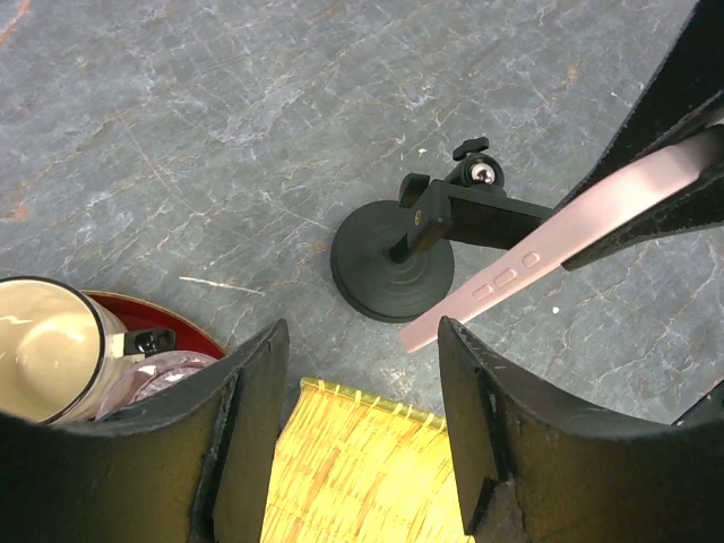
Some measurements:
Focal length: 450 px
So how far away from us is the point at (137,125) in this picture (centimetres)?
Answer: about 38.6 centimetres
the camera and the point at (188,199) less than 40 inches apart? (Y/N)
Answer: Y
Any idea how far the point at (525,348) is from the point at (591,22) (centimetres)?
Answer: about 42.9 centimetres
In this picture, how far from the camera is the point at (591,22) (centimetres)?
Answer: about 54.8 centimetres
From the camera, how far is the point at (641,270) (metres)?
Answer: about 0.464 metres
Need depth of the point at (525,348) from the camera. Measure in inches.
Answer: about 16.2 inches
